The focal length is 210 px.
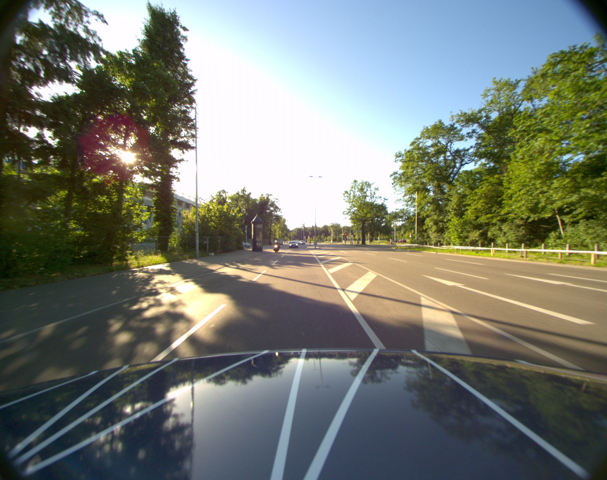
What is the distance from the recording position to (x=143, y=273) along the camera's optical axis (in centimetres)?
1164

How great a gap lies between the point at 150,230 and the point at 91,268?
5705 mm

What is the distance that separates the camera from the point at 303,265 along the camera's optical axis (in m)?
14.1

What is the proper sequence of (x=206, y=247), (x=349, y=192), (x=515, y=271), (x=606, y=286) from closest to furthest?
(x=606, y=286) < (x=515, y=271) < (x=206, y=247) < (x=349, y=192)

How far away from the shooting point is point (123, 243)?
12901mm

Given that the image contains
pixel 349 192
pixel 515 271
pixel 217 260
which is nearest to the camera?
pixel 515 271

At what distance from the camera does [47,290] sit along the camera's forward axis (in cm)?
781

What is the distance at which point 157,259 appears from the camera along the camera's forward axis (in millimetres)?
17374

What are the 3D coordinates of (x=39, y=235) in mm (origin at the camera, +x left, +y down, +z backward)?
(10776, -287, -8674)

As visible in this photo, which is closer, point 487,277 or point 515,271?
point 487,277

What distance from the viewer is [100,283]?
9153mm

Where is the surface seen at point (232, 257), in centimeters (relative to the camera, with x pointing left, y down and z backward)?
(703, 152, -2088)

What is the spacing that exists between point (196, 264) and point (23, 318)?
10.5m

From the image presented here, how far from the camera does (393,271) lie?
10324 millimetres

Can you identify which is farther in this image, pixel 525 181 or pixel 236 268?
pixel 525 181

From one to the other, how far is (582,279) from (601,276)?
1.65 m

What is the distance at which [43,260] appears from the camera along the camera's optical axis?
958 centimetres

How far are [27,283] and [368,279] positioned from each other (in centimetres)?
1325

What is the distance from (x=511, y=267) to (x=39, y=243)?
70.8ft

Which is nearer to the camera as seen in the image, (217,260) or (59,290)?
(59,290)

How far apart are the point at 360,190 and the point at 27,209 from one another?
175 ft

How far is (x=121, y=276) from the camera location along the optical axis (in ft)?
35.4

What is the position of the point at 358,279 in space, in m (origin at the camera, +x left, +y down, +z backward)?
(-2.19, 1.51, -8.73)
